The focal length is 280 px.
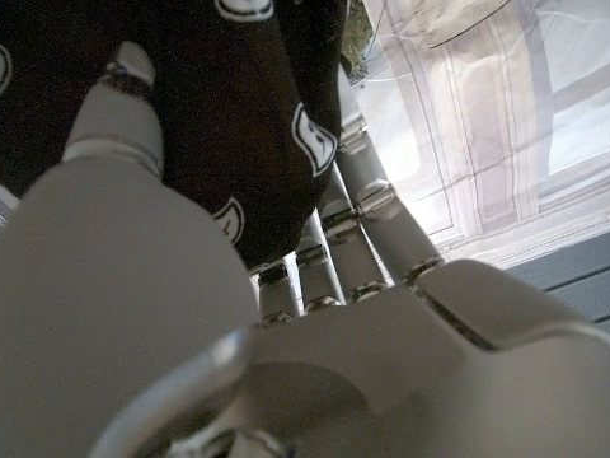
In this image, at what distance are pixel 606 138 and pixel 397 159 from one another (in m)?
0.323

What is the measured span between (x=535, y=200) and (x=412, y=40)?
352 millimetres

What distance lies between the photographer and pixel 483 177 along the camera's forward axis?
512 millimetres

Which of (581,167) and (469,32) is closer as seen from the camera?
(469,32)

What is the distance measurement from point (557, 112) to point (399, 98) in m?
0.237

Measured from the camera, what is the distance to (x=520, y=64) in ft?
1.405

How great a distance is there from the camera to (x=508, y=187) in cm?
52.7

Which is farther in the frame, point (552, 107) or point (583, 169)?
point (583, 169)

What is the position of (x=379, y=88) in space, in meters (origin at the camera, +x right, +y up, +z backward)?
(0.108, 0.191, -0.434)

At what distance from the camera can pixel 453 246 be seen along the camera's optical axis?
59.4 cm

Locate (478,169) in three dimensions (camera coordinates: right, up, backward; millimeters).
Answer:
(290, 91, -505)

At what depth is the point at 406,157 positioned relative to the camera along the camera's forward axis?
0.479m

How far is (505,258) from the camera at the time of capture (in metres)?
0.611

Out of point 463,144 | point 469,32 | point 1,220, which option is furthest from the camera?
point 1,220

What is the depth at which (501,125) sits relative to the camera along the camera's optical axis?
18.41 inches

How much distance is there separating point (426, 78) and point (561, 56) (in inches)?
7.06

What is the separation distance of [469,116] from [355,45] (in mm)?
202

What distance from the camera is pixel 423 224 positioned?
55.6 centimetres

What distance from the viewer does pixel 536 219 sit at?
0.564 meters

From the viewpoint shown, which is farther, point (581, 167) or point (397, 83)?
point (581, 167)

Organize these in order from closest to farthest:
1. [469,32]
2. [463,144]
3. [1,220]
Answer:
[469,32]
[463,144]
[1,220]

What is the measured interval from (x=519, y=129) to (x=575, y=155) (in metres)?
0.117

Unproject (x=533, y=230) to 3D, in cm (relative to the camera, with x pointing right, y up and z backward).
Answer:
(43.3, -0.4, -57.7)
